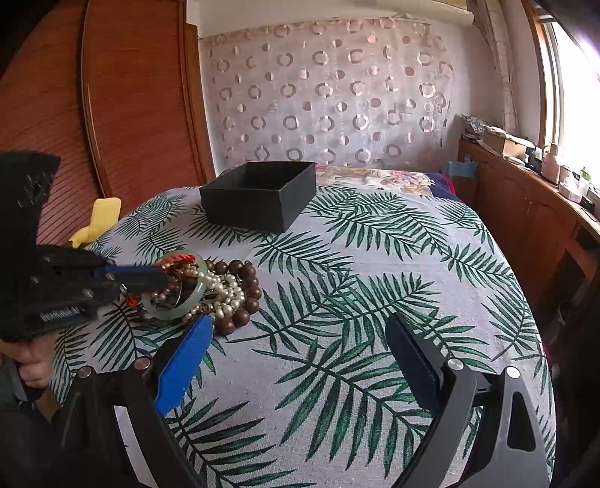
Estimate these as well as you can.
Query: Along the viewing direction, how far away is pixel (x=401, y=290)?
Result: Estimated at 191 mm.
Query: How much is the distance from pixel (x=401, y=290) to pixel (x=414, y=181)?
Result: 1235 mm or so.
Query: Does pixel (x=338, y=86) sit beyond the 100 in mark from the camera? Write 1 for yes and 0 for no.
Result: 0
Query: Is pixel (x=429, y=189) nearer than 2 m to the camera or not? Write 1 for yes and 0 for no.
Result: 1
